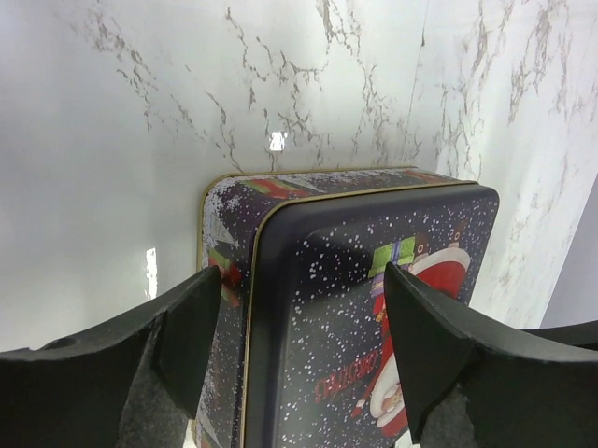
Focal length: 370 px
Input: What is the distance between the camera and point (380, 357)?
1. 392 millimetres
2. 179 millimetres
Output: 2.
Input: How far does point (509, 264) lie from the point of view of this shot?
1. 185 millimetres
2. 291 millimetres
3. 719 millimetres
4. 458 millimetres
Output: 4.
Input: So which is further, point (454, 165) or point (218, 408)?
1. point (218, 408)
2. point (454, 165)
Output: 2.
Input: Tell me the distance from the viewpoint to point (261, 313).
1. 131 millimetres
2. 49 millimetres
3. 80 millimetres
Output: 1.
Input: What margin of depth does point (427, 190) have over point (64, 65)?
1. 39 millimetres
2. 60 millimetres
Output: 2.
